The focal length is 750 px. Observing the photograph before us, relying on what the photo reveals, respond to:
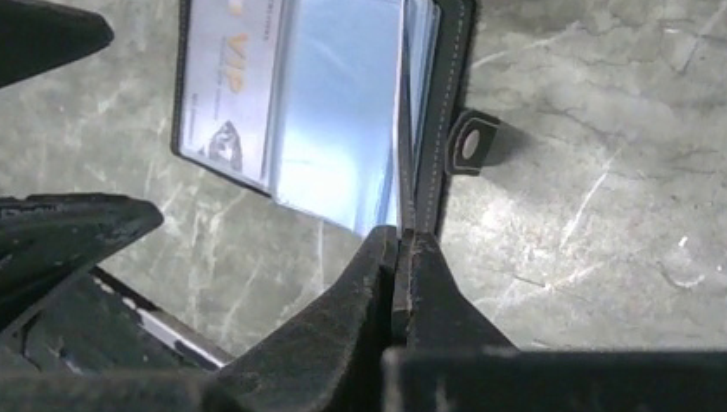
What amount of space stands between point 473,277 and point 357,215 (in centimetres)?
5.3

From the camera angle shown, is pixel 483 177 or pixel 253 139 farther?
pixel 253 139

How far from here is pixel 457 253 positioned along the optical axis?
0.28 meters

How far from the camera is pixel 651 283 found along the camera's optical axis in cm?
23.8

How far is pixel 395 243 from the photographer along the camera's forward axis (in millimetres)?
133

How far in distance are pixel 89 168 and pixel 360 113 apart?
8.36 inches

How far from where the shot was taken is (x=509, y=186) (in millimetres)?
266

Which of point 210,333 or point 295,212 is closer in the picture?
point 295,212

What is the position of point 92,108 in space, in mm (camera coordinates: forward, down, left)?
(426, -55, 148)

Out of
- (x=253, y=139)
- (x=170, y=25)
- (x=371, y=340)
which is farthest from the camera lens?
(x=170, y=25)

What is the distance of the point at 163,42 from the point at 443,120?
172mm

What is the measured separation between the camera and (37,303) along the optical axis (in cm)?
23.0

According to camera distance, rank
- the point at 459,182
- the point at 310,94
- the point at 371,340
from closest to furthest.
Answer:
the point at 371,340 → the point at 459,182 → the point at 310,94

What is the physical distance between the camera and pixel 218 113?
1.137 feet

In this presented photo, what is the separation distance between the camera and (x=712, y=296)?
8.92 inches

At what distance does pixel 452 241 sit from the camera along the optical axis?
0.29 meters

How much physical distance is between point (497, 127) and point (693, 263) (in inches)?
3.19

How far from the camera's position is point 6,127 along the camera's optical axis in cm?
49.0

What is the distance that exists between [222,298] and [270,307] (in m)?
0.03

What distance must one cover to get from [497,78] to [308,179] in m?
0.09

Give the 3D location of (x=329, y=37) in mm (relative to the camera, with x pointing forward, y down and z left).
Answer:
(293, -66, 13)

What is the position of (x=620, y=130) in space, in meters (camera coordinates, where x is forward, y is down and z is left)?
(0.236, -0.024, -0.084)

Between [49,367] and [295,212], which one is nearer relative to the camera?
[295,212]
